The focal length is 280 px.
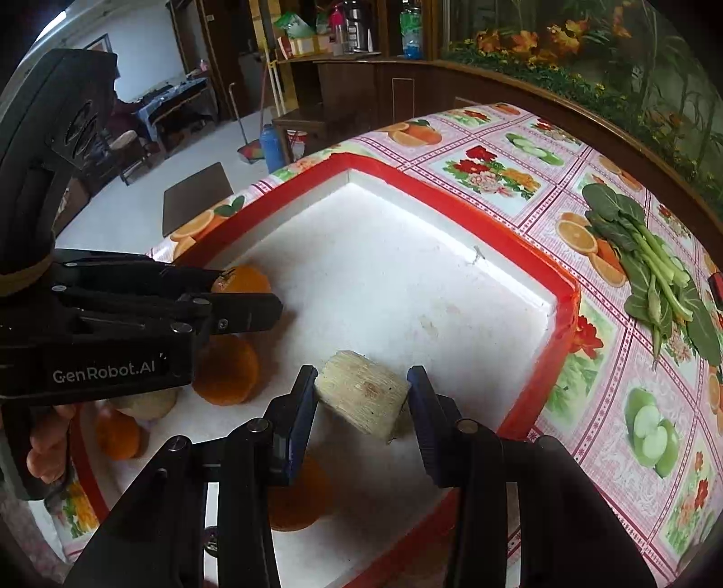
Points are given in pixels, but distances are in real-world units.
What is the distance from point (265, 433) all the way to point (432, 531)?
0.244 ft

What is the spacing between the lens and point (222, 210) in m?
0.21

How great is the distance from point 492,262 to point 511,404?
0.09m

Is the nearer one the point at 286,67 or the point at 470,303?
the point at 470,303

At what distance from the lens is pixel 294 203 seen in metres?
0.20

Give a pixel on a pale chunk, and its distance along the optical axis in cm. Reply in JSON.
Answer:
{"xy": [362, 391], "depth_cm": 9.9}

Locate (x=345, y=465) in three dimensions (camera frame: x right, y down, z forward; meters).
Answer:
(-0.007, 0.075, 0.112)

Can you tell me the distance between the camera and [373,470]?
0.11m

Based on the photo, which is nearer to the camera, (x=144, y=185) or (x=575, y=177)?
(x=575, y=177)

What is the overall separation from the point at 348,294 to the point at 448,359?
0.224ft

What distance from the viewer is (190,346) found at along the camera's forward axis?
67mm

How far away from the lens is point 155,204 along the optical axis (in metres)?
1.74

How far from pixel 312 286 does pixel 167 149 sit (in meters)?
3.66

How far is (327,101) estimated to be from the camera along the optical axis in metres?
1.23

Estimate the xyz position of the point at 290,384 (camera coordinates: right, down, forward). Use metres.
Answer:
(-0.035, 0.042, 0.135)

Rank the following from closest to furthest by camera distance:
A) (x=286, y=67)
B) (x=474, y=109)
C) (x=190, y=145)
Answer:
(x=474, y=109)
(x=286, y=67)
(x=190, y=145)

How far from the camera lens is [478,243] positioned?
16.8 centimetres

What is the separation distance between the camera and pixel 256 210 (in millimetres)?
181
